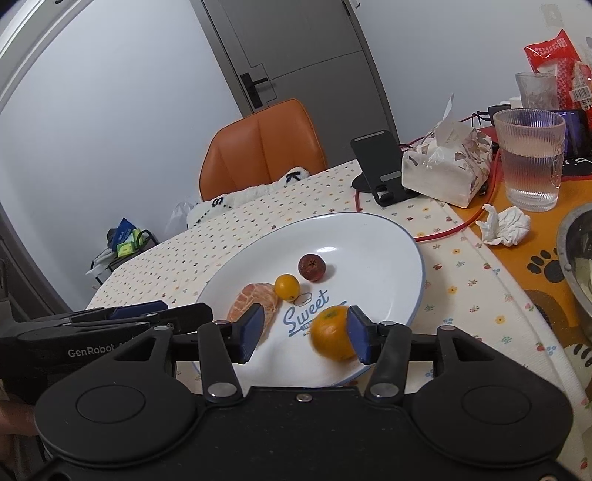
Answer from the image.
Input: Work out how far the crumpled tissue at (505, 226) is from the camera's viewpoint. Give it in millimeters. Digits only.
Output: 207
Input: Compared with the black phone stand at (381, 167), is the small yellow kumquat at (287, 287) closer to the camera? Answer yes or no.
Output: Yes.
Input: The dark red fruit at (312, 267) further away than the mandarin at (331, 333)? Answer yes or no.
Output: Yes.
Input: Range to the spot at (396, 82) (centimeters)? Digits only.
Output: 127.2
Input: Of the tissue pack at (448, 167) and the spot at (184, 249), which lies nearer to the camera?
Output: tissue pack at (448, 167)
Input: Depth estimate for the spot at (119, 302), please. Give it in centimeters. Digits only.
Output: 42.2
